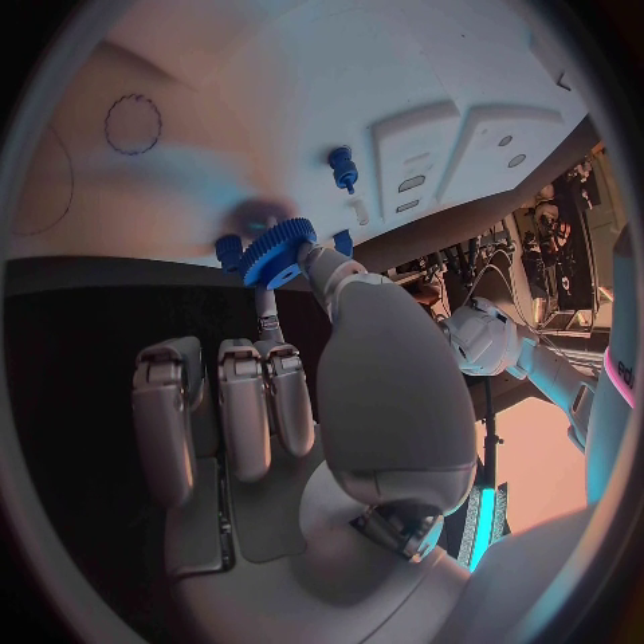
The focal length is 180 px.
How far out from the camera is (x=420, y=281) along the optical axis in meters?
1.44

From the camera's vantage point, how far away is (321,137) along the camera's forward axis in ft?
0.25

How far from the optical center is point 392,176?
106 mm

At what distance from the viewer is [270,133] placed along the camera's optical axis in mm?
64

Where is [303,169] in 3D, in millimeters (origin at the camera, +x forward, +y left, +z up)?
(94, 8, 73)

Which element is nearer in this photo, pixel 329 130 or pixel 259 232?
pixel 329 130

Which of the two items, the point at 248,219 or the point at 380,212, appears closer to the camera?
the point at 248,219

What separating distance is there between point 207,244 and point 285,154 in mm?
85

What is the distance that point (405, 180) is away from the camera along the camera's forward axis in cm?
11.3

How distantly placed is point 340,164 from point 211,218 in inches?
3.34

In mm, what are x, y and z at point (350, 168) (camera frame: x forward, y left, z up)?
(86, -19, 69)

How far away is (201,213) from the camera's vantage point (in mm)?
92

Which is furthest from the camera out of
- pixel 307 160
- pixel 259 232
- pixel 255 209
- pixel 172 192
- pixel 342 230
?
pixel 342 230

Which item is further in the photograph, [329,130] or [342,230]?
[342,230]

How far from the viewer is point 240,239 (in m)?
0.14

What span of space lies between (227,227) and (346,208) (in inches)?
4.03

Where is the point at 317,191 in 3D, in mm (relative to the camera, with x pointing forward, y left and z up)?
(117, 0, 75)

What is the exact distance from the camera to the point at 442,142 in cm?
7.7

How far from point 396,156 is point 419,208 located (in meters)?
0.10

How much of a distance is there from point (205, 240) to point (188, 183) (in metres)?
0.05

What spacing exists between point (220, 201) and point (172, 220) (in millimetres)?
32

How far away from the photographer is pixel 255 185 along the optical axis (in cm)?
9.2

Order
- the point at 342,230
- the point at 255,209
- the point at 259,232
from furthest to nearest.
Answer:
1. the point at 342,230
2. the point at 259,232
3. the point at 255,209
